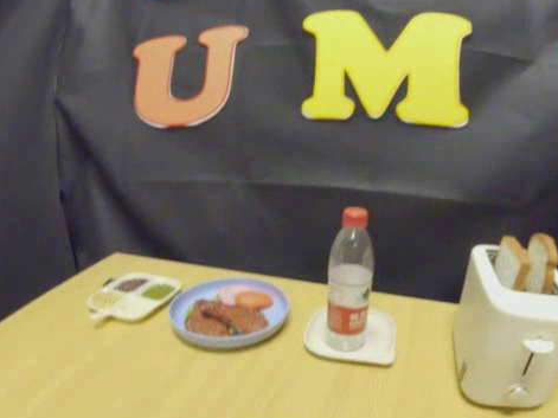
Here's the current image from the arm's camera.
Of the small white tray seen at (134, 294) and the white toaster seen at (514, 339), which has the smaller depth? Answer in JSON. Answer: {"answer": "white toaster"}
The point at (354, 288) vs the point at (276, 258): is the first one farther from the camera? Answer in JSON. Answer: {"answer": false}
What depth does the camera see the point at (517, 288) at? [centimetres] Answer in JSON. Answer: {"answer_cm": 38.7}
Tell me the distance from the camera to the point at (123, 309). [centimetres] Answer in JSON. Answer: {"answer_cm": 63.4}
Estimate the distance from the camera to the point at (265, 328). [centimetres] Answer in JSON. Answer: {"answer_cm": 56.6}
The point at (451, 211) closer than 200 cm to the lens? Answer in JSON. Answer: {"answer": true}
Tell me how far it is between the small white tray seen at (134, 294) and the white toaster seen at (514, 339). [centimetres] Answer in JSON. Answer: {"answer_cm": 65.0}
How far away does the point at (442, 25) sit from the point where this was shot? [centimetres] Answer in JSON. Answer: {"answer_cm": 66.1}
